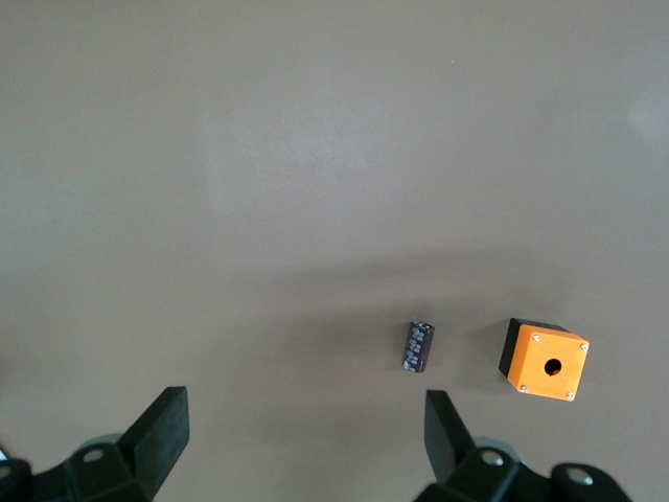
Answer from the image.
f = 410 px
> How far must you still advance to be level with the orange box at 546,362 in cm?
32.6 centimetres.
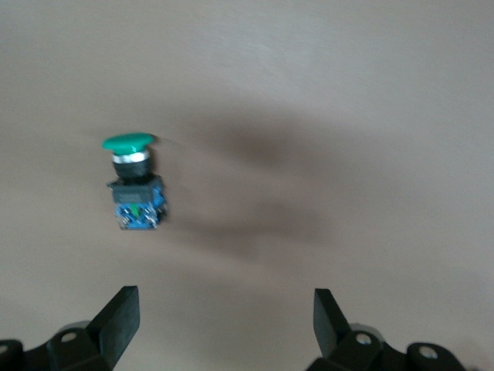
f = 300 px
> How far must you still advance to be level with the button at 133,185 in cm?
8.8 centimetres.
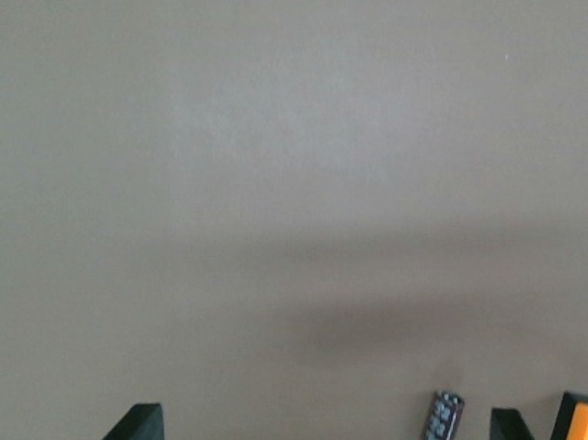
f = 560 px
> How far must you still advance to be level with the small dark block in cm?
35.7 centimetres.
